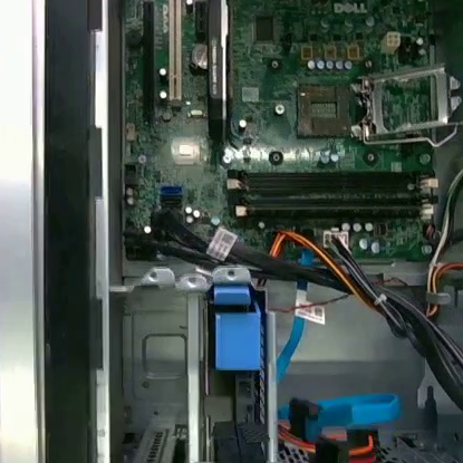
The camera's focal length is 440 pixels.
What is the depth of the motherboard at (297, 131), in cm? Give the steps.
Real size ≈ 21.4 cm
Endpoints: (124, 131), (401, 131)
Apparent size = 401 − 124 = 277 px
Distance = focal length × real size / apparent size = 440 × 21.4 / 277 = 34.0 cm
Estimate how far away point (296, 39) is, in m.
0.353
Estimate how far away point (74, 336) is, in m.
0.191
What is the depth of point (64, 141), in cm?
19.2
